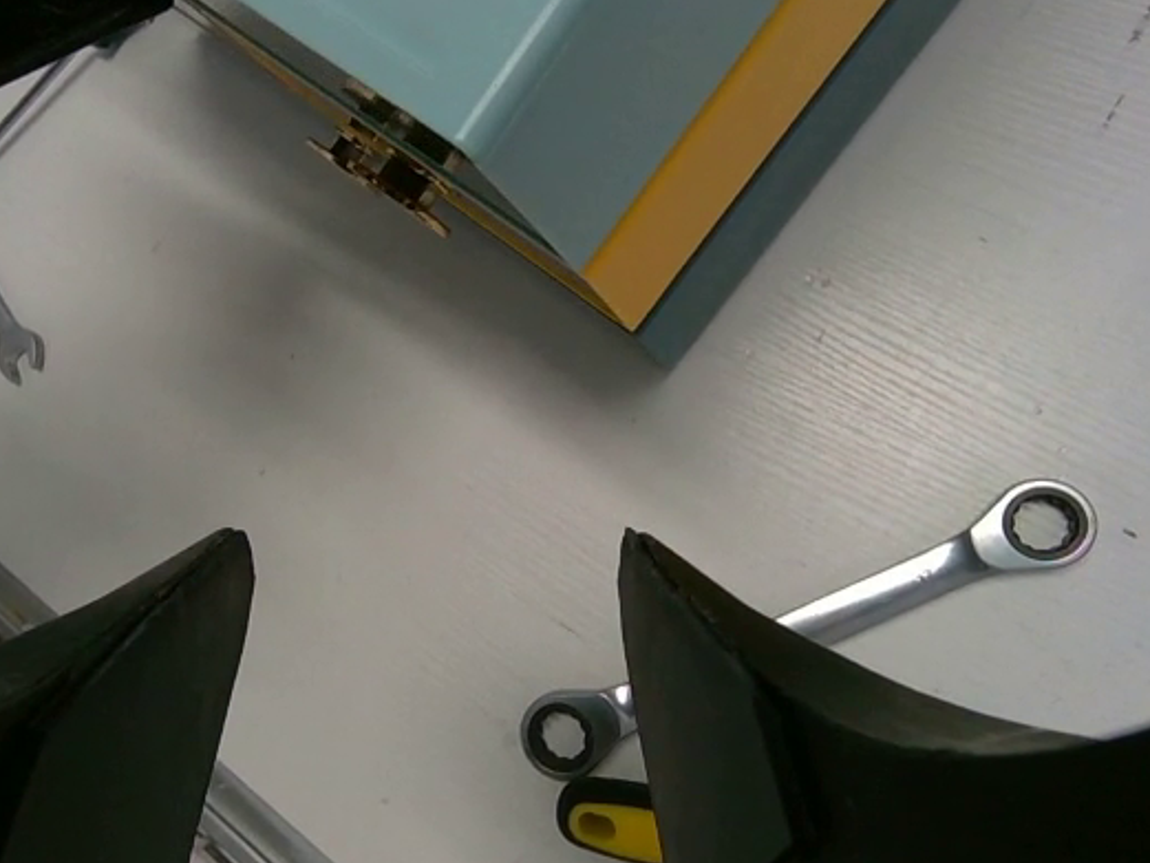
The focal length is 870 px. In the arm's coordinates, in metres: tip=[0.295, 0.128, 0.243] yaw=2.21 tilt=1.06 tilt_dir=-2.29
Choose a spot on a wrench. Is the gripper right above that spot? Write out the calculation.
Wrench: pixel (890, 586)
Going straight down, the gripper lands at: (651, 565)
Gap right in the image ~ 0.090 m
Gap up in the image ~ -0.007 m
Image right, in the arm's axes = (cos(yaw), sin(yaw)) = (cos(2.21), sin(2.21)) = (-0.597, 0.803)
Image up, in the arm's axes = (-sin(yaw), cos(yaw)) = (-0.803, -0.597)
Move = gap right * image right + gap up * image up = 0.090 * (-0.597, 0.803) + (-0.007) * (-0.803, -0.597) = (-0.048, 0.076) m
Target = tip + move = (0.295, 0.128) + (-0.048, 0.076) = (0.247, 0.204) m
Distance to move = sqrt((-0.048)**2 + 0.076**2) = 0.090 m
Lined up (within 0.02 m)? 0.090 >= 0.02, so no
